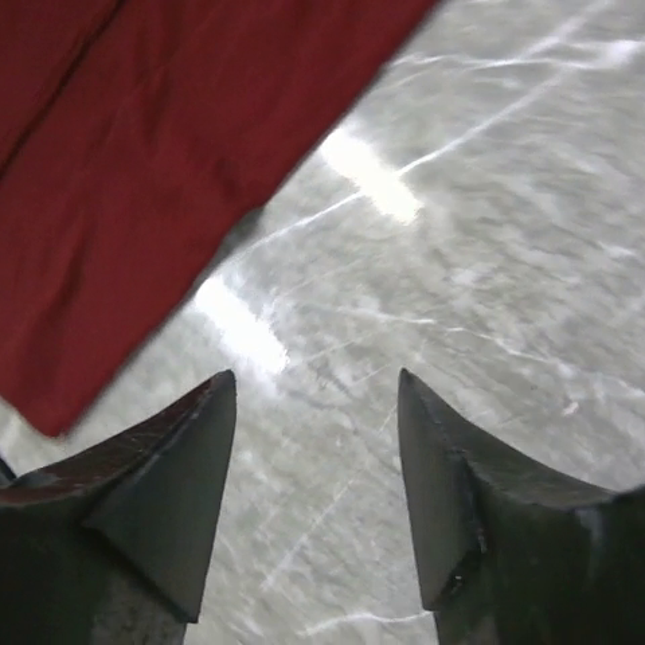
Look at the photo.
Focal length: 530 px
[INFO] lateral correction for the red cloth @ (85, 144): Left by 15.8 centimeters.
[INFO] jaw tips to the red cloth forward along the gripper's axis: 22.5 centimeters.
